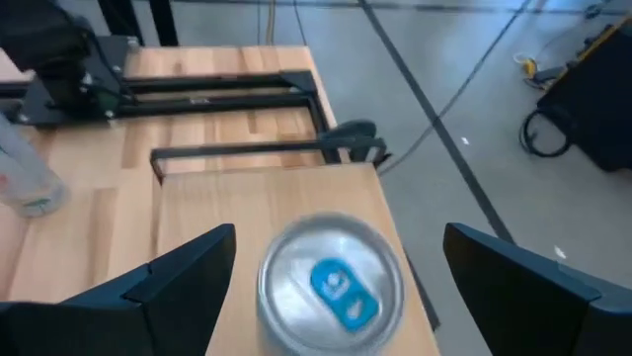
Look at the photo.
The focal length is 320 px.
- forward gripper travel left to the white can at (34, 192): 23.7 cm.
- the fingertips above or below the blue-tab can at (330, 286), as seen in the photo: Above.
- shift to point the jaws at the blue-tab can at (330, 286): Left by 0.4 cm, down by 1.9 cm.
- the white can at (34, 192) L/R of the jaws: Left.
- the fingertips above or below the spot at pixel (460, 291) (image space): Above.
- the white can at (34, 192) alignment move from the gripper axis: Left by 32.8 cm, down by 8.5 cm.
